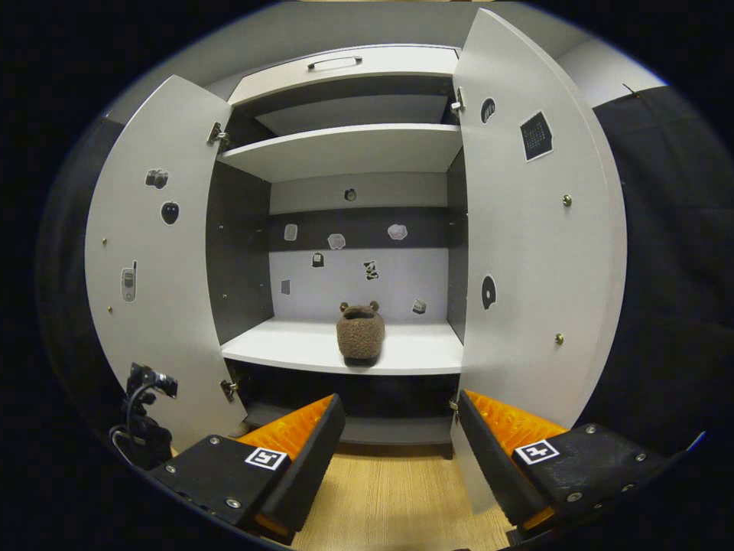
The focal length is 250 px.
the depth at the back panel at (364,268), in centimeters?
Approximately 65.9cm.
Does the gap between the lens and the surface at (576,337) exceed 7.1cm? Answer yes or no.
yes
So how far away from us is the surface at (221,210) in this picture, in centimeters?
The depth is 45.8cm.
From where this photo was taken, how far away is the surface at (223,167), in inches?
I'd say 17.0in.
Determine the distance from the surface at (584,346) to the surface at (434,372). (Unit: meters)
That's roughly 0.316m.
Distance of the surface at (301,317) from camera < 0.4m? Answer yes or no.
no
